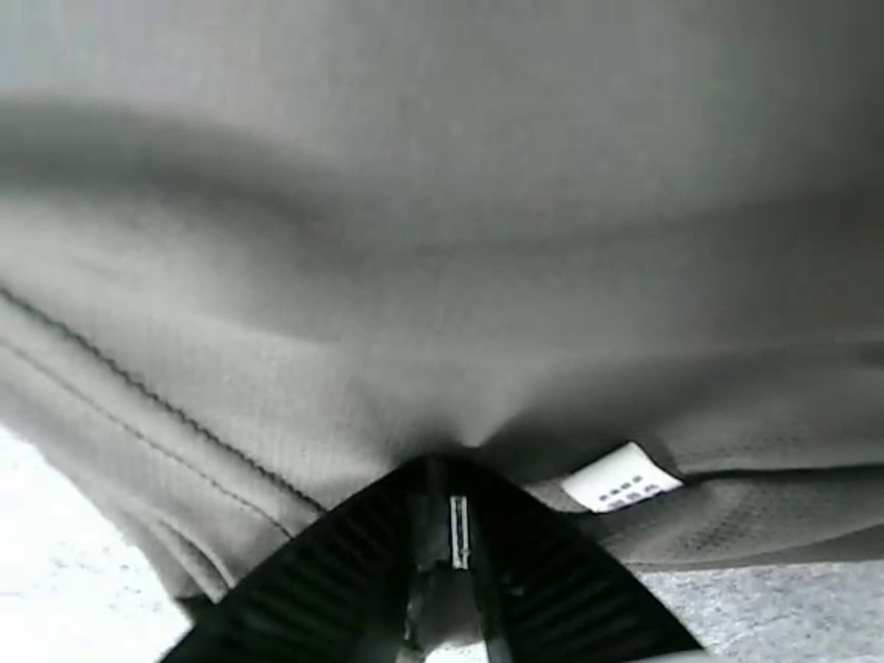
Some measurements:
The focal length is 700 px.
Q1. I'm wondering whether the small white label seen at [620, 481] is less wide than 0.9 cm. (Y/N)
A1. N

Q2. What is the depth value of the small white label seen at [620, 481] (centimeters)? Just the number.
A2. 14.5

